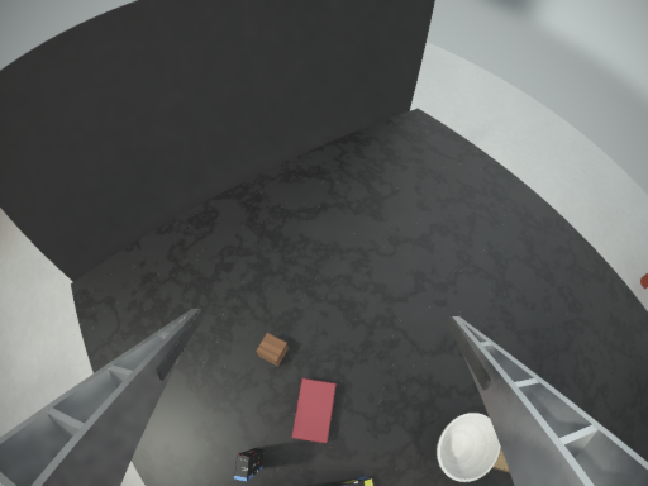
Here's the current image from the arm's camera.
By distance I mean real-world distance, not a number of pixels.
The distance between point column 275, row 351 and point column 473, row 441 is 34.3 cm.
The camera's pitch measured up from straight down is 35 deg.
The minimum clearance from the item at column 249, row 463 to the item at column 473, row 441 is 23.8 cm.
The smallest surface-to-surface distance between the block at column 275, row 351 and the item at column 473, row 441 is 25.9 cm.
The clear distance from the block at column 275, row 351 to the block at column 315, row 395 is 4.4 cm.
